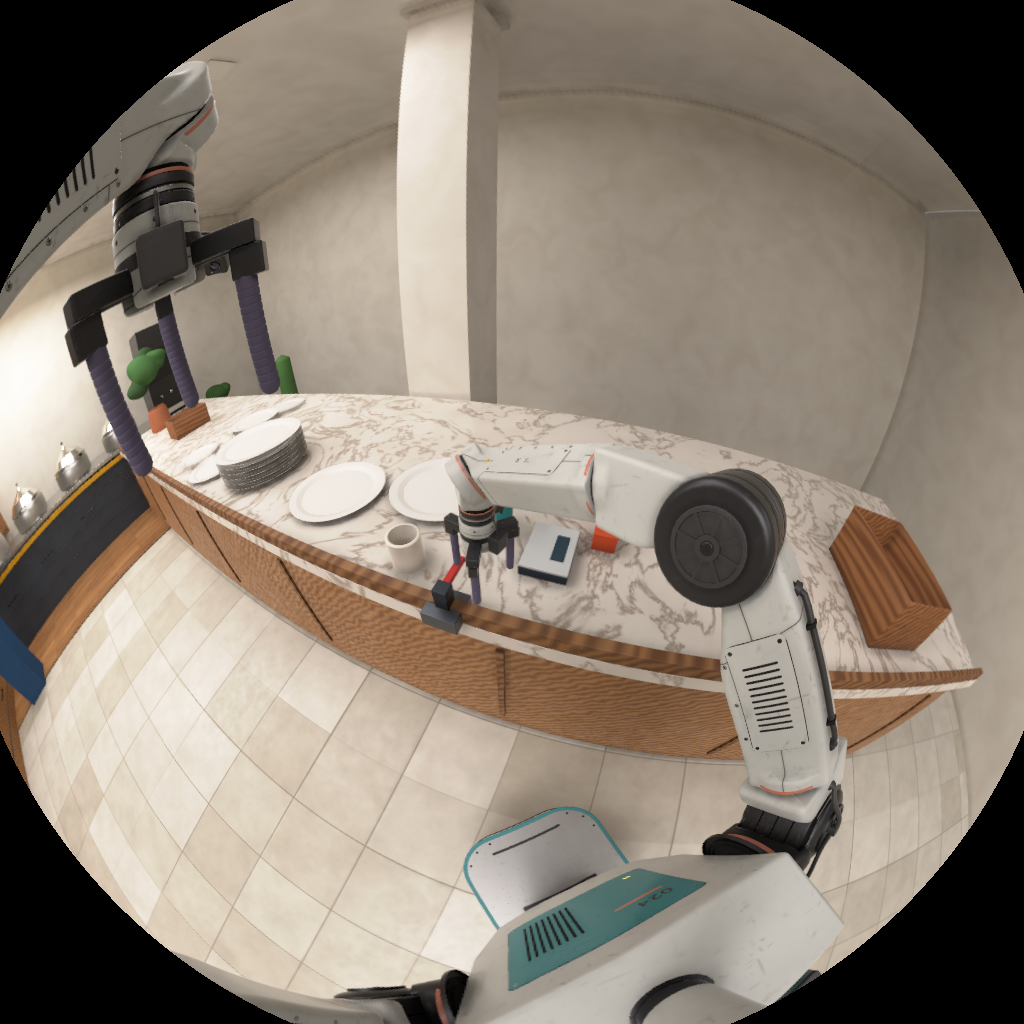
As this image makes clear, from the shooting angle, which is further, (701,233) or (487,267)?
(701,233)

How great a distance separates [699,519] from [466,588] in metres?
0.68

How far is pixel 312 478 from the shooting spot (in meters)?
1.21

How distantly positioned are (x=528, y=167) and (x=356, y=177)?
7.371ft

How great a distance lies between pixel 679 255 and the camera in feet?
7.26

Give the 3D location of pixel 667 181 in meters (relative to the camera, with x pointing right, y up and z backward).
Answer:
(1.432, 3.043, -1.763)

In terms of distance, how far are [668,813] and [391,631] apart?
1.40 m

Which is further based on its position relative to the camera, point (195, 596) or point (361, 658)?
point (195, 596)

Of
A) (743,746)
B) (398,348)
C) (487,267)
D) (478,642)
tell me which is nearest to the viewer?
(743,746)

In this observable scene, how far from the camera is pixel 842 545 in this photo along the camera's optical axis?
2.683 feet

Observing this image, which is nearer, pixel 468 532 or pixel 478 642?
pixel 468 532

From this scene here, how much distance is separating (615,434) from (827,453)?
336.4 centimetres

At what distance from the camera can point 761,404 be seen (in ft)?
8.98

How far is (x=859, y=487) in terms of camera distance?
2616mm

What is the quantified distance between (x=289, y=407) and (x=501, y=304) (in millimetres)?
2346

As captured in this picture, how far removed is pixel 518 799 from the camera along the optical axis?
1023 mm

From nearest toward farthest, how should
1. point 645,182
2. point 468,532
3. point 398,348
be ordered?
point 468,532 → point 645,182 → point 398,348

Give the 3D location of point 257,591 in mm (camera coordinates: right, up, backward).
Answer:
(-1582, -494, -1628)

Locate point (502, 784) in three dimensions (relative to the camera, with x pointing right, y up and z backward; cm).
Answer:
(-4.0, -113.6, -107.7)

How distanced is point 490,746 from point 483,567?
938 mm

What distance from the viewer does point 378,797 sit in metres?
0.98

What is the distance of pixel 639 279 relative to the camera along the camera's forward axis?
2503mm

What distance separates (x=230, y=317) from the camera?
375.0cm
